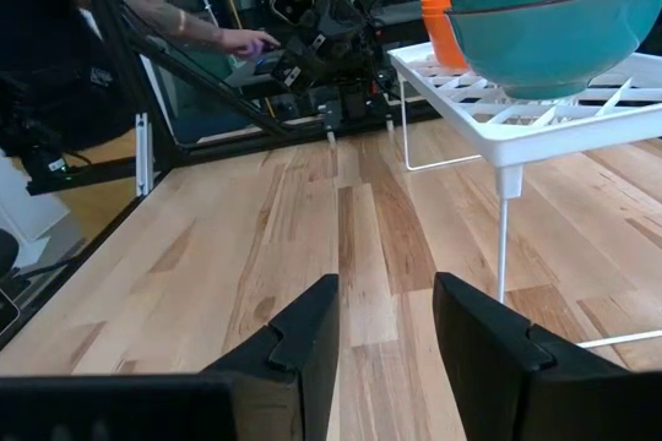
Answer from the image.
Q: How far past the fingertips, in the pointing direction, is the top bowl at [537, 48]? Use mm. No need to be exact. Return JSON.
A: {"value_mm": 122}
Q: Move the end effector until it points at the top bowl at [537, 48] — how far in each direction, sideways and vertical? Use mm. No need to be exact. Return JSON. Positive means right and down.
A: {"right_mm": 83, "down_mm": -68}
